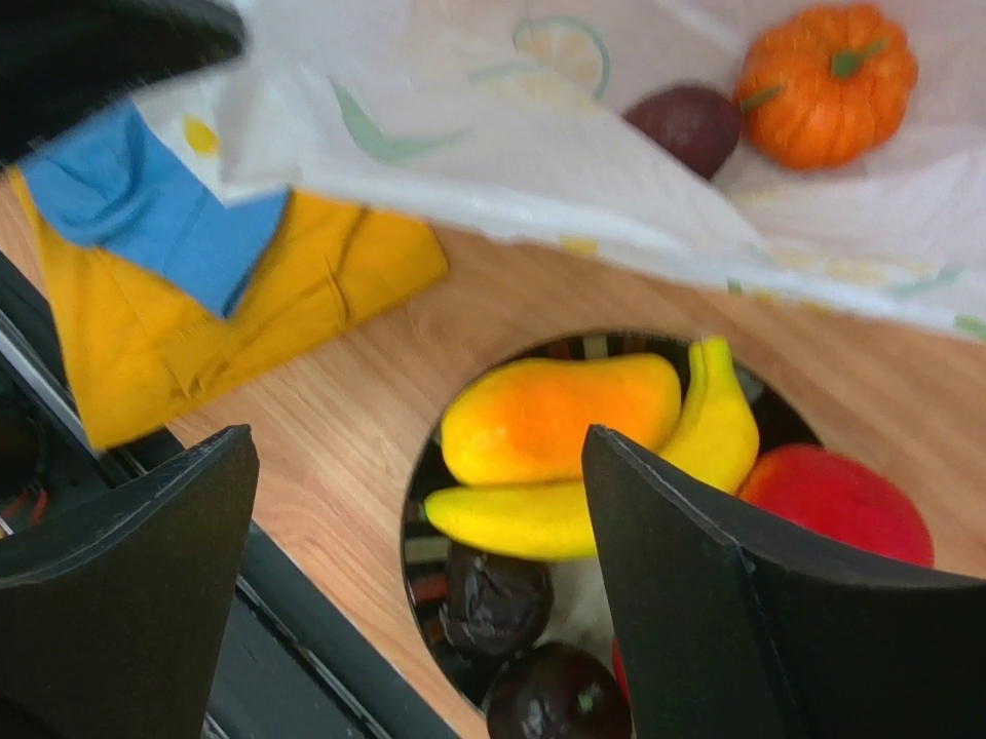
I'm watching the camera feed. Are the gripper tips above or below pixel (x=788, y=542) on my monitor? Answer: Above
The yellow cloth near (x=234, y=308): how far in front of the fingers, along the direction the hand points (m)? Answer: 0.204 m
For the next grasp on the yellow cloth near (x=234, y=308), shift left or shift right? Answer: Left
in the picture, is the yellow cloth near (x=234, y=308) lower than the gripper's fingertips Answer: No
